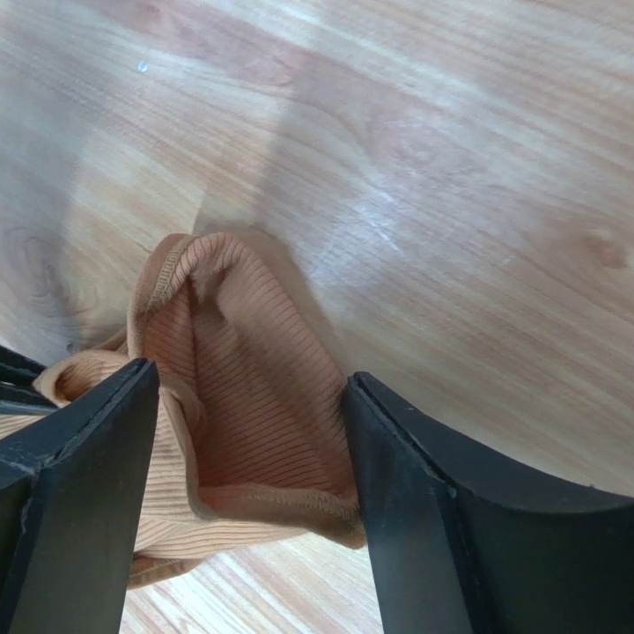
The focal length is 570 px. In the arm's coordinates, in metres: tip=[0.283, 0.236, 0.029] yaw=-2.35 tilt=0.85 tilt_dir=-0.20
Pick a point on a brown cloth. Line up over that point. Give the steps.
Brown cloth: at (248, 485)
Where the gripper would land: (276, 368)
Offset right in the image ≈ -0.004 m
Offset up in the image ≈ -0.033 m
Image right, in the arm's axes = (cos(yaw), sin(yaw)) = (cos(-2.35), sin(-2.35)) = (-0.703, -0.711)
Image up, in the arm's axes = (-sin(yaw), cos(yaw)) = (0.711, -0.703)
Move = offset right * image right + offset up * image up = -0.004 * (-0.703, -0.711) + (-0.033) * (0.711, -0.703) = (-0.021, 0.026) m
Target = tip + move = (0.283, 0.236) + (-0.021, 0.026) = (0.262, 0.262) m
Distance to move = sqrt((-0.021)^2 + 0.026^2) = 0.033 m
Lined up before the move (within 0.02 m)? 0.033 >= 0.02, so no
